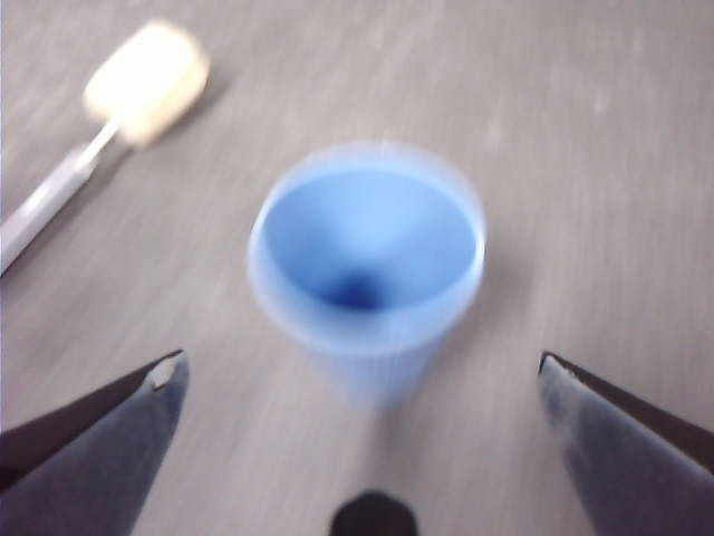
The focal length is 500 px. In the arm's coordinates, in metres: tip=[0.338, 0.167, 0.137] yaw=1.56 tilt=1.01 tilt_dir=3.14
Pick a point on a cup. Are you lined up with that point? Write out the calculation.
Cup: pixel (368, 245)
Going straight down, the gripper lands at: (366, 480)
Gap right in the image ≈ 0.001 m
Gap up in the image ≈ 0.082 m
Image right, in the arm's axes = (cos(yaw), sin(yaw)) = (cos(1.56), sin(1.56)) = (0.011, 1.000)
Image up, in the arm's axes = (-sin(yaw), cos(yaw)) = (-1.000, 0.011)
Move = gap right * image right + gap up * image up = 0.001 * (0.011, 1.000) + 0.082 * (-1.000, 0.011) = (-0.082, 0.002) m
Goal = tip + move = (0.338, 0.167) + (-0.082, 0.002) = (0.256, 0.169) m
Length of the move = sqrt((-0.082)^2 + 0.002^2) = 0.082 m
Lined up (within 0.02 m)? 0.082 >= 0.02, so no
